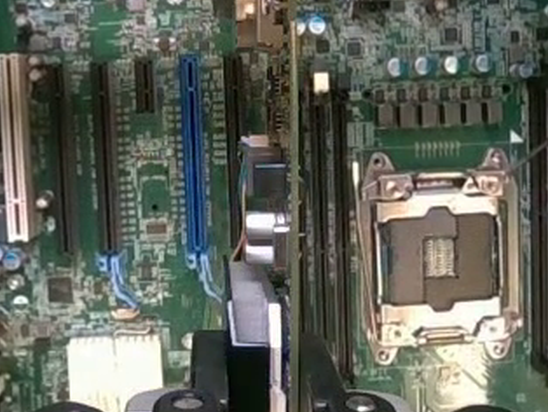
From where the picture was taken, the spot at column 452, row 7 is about 323 mm away.
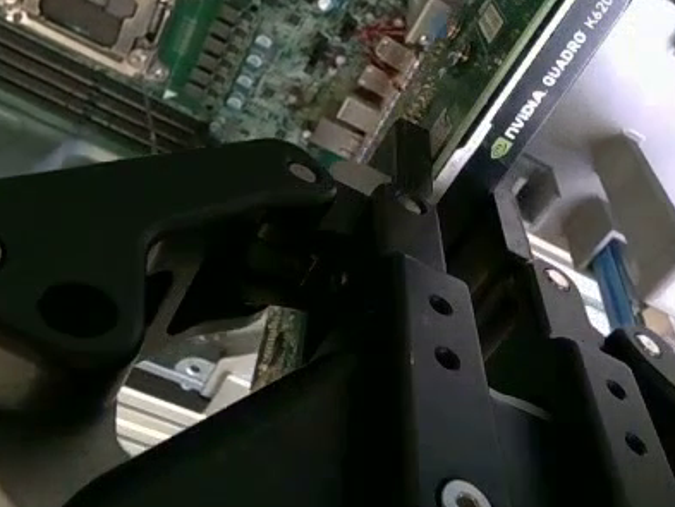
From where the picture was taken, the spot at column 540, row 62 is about 118 mm away.
